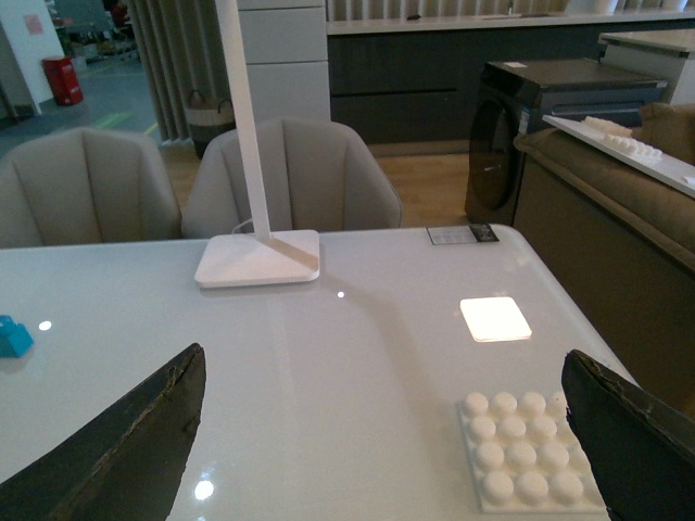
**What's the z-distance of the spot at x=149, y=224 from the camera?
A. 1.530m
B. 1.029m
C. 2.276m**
B

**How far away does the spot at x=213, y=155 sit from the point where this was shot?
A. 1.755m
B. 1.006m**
B

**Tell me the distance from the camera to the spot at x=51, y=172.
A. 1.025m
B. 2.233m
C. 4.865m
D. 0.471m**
A

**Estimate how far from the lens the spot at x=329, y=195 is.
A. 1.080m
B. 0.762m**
A

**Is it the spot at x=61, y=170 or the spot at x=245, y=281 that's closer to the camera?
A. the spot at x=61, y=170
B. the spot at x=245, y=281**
B

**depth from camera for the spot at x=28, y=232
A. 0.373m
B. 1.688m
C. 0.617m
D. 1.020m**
D

